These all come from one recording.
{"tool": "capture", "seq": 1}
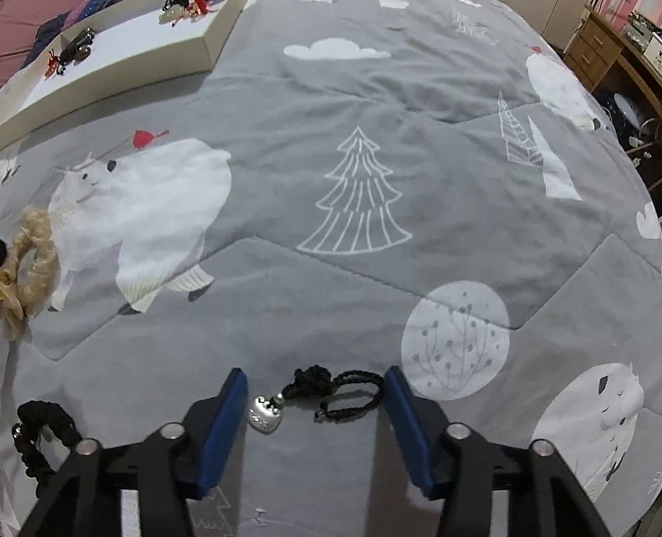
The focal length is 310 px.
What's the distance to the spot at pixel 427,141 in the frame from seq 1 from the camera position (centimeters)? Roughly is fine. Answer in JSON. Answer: {"result_cm": 17}
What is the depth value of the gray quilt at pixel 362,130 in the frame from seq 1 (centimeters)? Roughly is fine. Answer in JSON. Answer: {"result_cm": 17}
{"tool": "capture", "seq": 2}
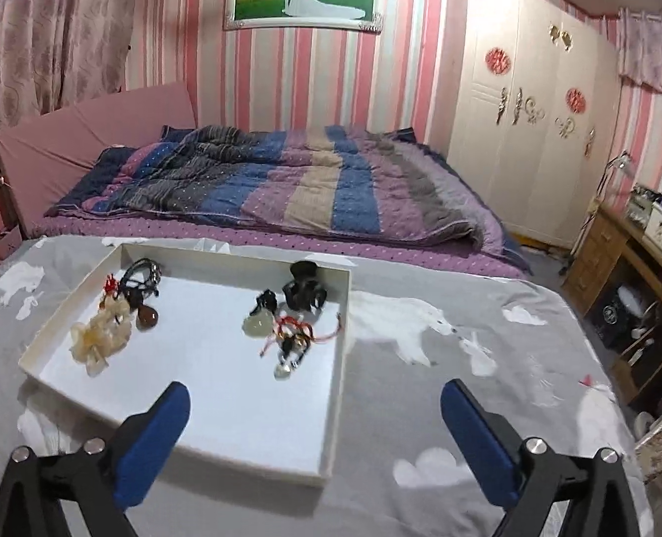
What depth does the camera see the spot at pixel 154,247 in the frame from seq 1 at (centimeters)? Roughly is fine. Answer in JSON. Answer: {"result_cm": 14}
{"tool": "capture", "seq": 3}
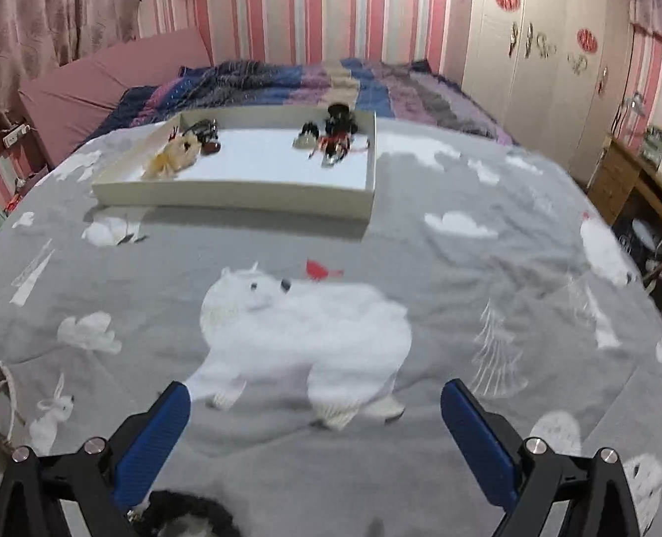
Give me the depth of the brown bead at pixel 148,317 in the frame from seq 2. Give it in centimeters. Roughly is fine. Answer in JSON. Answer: {"result_cm": 30}
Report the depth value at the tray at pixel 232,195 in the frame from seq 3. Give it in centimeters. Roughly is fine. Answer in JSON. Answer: {"result_cm": 28}
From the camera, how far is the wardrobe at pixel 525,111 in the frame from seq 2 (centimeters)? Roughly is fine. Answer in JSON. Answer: {"result_cm": 173}
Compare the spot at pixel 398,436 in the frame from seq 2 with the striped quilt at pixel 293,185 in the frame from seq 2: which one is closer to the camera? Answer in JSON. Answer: {"result": "spot at pixel 398,436 in the frame from seq 2"}
